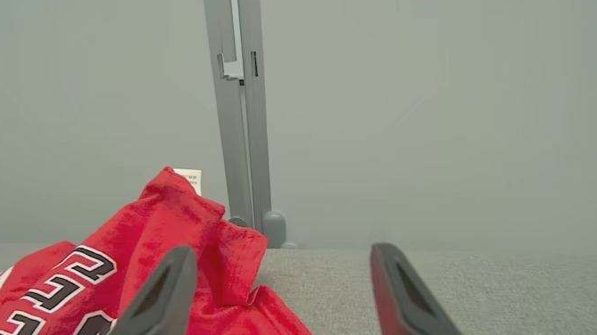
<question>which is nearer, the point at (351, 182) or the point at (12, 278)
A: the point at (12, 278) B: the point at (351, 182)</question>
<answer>A</answer>
